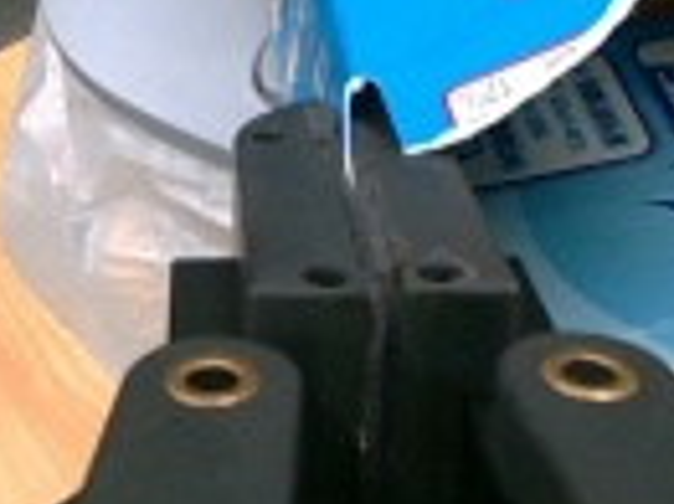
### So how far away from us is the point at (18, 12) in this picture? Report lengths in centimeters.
approximately 156.9 cm

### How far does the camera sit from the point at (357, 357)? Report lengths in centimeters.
approximately 8.0 cm

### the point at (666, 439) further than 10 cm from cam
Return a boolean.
false

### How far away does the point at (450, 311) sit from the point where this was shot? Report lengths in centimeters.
approximately 7.8 cm

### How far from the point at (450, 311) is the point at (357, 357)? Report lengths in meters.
approximately 0.007 m

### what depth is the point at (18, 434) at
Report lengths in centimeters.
approximately 44.0 cm

